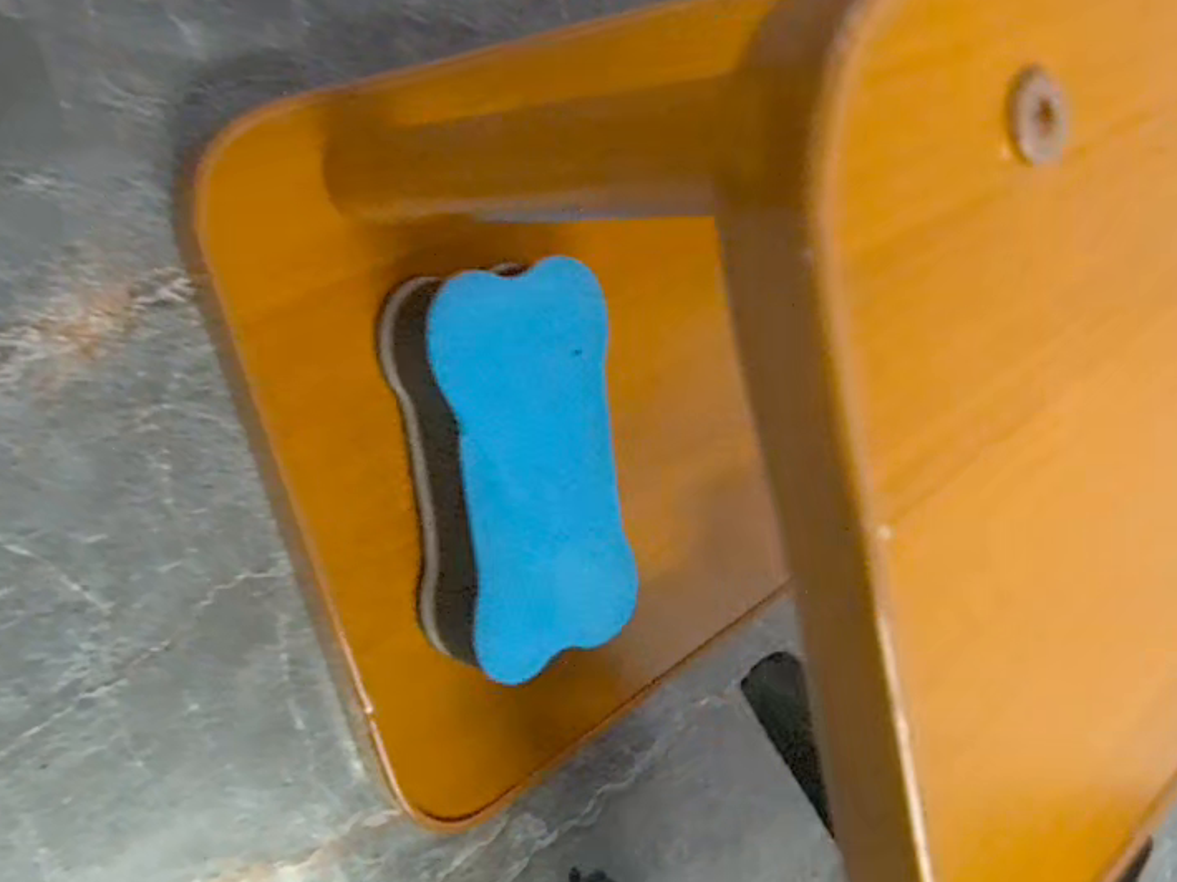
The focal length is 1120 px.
Question: I'm curious how wide the blue eraser near (489,345) is. Reply in plain English.
Answer: Side to side, the width of the blue eraser near (489,345) is about 3.6 cm.

Question: Determine the length of the blue eraser near (489,345). Reply in plain English.
Answer: The object referred to as the blue eraser near (489,345) is roughly 6.9 cm long.

Question: What's the depth of the blue eraser near (489,345) in this frame? Reply in plain English.
Answer: Looking through the camera, the blue eraser near (489,345) is about 19.4 cm away.

